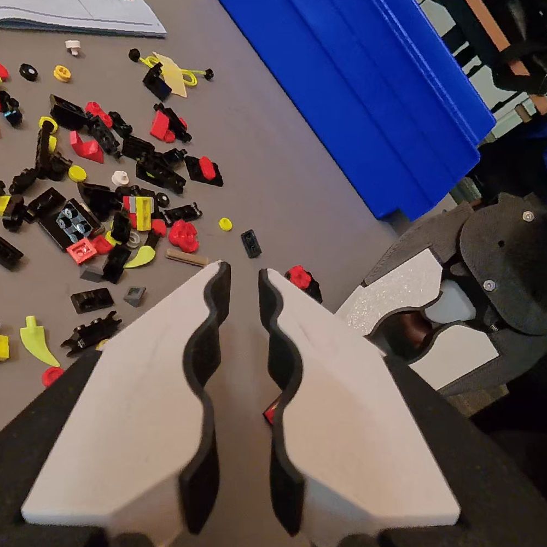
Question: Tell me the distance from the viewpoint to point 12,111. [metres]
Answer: approx. 0.196 m

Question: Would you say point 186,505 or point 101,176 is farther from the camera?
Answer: point 101,176

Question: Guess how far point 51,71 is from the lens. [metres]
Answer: approx. 0.234 m

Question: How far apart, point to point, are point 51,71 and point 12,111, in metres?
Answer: approx. 0.051 m

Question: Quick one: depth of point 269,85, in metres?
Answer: approx. 0.414 m

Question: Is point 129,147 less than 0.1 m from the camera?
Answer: no

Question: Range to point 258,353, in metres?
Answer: approx. 0.237 m

